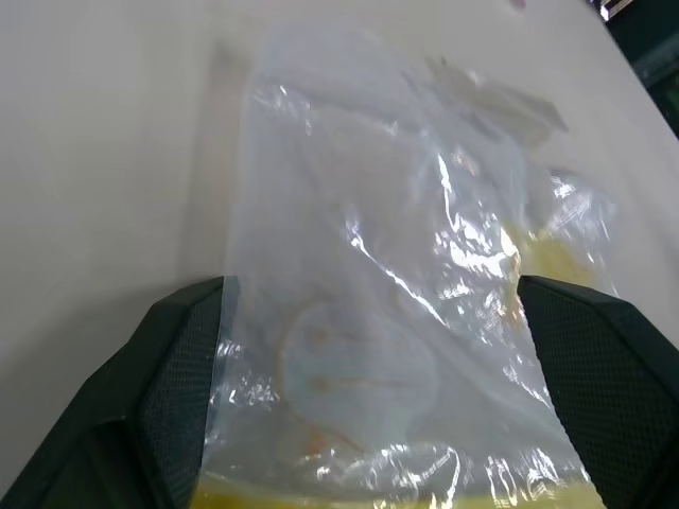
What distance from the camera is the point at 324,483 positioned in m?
0.091

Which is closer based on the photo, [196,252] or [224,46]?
[196,252]

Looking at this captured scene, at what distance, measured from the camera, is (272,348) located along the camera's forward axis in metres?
0.098

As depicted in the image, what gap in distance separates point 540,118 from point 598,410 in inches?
9.17

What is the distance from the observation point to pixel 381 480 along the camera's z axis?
0.318 feet

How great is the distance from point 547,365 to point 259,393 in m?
0.064

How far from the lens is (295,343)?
0.330 feet

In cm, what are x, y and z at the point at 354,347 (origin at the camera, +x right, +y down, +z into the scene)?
(0.4, 2.4, 10.9)

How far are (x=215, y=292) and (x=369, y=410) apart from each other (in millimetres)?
48

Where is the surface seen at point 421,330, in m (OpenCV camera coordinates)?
(0.024, 0.022, 0.124)

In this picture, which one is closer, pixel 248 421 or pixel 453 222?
pixel 248 421

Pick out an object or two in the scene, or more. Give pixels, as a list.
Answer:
- bag (404, 265)

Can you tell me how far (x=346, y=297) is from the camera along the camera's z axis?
0.114 metres

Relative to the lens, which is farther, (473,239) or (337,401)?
(473,239)

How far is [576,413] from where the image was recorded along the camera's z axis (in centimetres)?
8.0

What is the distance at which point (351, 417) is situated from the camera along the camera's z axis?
3.93 inches

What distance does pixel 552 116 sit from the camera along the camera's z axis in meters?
0.277

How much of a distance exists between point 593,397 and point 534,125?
214 millimetres
